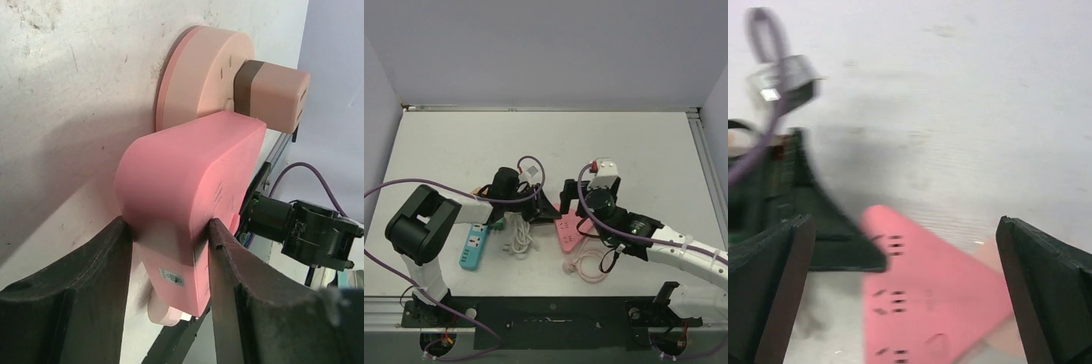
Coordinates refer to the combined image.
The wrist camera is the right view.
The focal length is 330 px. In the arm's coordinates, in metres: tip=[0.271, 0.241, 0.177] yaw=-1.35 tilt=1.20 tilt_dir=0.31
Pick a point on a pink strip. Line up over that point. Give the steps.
Pink strip: at (929, 292)
Going straight down, the gripper lands at: (938, 249)
Error right in the picture ≈ -0.007 m
Error up in the picture ≈ -0.031 m
Picture right, in the arm's axes = (cos(yaw), sin(yaw)) = (cos(-1.35), sin(-1.35)) = (0.219, -0.976)
Picture up, in the arm's axes = (-sin(yaw), cos(yaw)) = (0.976, 0.219)
Move = error right × picture right + error up × picture up = -0.007 × (0.219, -0.976) + (-0.031) × (0.976, 0.219) = (-0.032, 0.000) m
Target = tip + move = (0.271, 0.241) + (-0.032, 0.000) = (0.239, 0.241) m
Distance to move = √((-0.032)² + 0.000²) = 0.032 m
Lined up already (within 0.02 m)? 0.032 ≥ 0.02, so no
